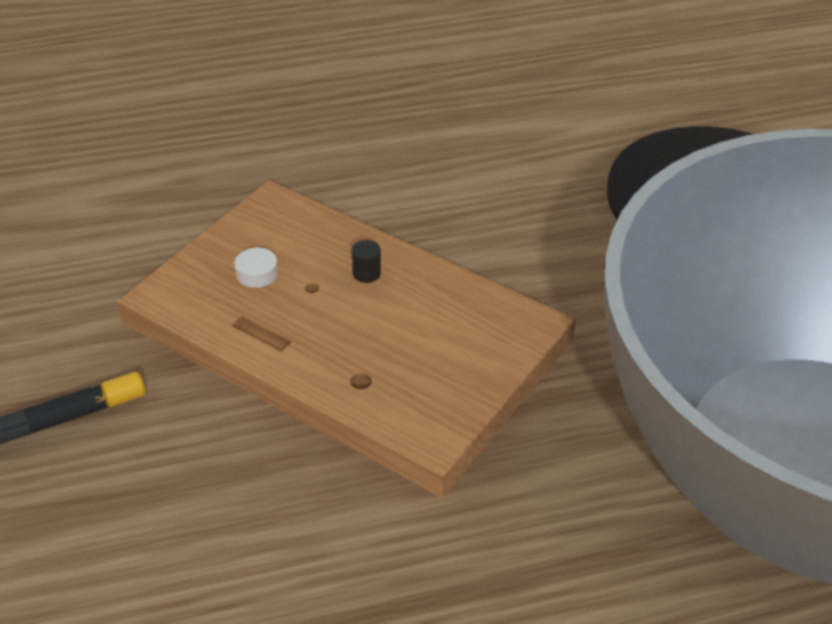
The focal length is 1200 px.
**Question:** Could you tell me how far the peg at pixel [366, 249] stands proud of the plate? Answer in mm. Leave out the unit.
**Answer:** 12

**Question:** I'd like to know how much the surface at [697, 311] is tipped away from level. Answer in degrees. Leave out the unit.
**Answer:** 60

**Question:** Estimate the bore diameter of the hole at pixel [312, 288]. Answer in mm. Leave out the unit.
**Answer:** 6

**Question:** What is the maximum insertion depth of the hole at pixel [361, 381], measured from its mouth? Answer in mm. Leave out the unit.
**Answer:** 6

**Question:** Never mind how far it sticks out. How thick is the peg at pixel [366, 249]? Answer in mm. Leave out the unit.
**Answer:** 11

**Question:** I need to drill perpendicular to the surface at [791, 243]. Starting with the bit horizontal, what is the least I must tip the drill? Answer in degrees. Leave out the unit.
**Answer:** 24

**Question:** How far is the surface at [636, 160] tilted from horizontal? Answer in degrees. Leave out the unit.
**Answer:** 0

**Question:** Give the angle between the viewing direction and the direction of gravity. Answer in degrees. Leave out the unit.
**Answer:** 46

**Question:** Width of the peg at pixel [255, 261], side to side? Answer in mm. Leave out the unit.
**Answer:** 16

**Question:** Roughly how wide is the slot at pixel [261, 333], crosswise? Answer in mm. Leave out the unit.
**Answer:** 6

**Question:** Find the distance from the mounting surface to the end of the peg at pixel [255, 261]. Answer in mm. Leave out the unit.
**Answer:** 6

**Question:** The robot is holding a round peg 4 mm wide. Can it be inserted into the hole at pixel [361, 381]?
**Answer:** yes

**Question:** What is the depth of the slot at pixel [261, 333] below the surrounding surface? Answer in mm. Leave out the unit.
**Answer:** 4

